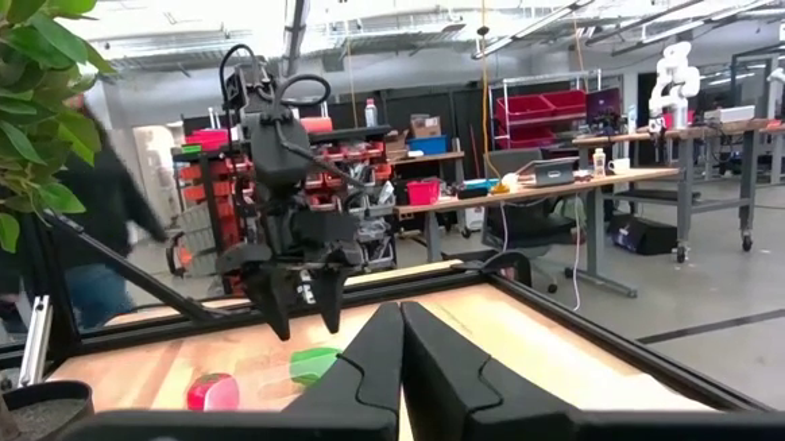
the red toy tomato offset from gripper (L/R) = 15.9 centimetres left
Hand cam up/down from the tool axis for the red toy tomato = Down
end effector advance needed to reach the red toy tomato = 27.4 centimetres
